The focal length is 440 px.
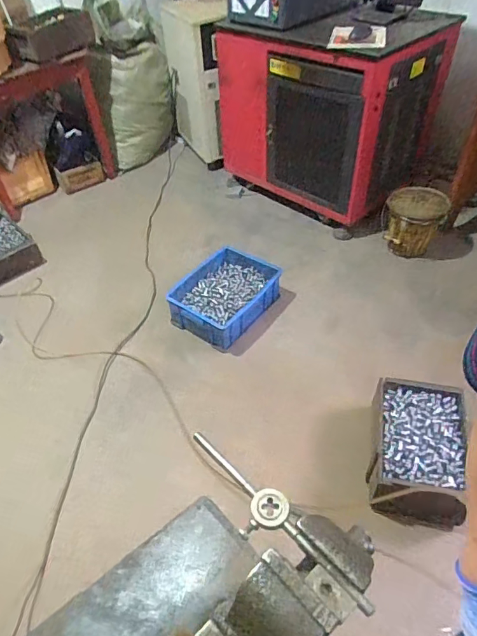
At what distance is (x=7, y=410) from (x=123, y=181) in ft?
5.180

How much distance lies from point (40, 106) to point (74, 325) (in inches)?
51.45

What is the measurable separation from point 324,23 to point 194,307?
139.8cm

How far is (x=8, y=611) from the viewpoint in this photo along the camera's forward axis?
1.248m

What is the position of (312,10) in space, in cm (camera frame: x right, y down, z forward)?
(31.2, -131.6, 195.3)

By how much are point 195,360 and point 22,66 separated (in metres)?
1.718

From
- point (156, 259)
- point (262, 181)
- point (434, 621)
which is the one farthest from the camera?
point (262, 181)

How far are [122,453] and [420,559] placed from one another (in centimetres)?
93.2

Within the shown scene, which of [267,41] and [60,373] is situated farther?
[267,41]

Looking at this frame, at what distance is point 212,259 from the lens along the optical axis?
74.98 inches

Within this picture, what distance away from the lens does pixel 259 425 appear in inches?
59.53

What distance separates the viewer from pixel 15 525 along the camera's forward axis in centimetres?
137.6

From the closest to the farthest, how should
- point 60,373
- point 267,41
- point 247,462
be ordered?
1. point 247,462
2. point 60,373
3. point 267,41

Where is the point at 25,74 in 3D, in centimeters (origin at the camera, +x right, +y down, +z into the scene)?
(-106.0, -120.2, 216.0)

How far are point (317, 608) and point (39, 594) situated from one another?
95.2cm

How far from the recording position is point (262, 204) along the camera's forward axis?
2.440 metres

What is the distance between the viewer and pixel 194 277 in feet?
6.077

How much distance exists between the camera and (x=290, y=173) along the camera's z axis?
7.964 ft

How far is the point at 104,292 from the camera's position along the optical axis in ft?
6.747

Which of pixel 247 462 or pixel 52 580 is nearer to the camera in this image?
pixel 52 580

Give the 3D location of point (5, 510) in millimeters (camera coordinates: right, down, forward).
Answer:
(-774, 639, 1397)

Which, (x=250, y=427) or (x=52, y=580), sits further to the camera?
(x=250, y=427)

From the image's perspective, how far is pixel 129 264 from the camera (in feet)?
7.245
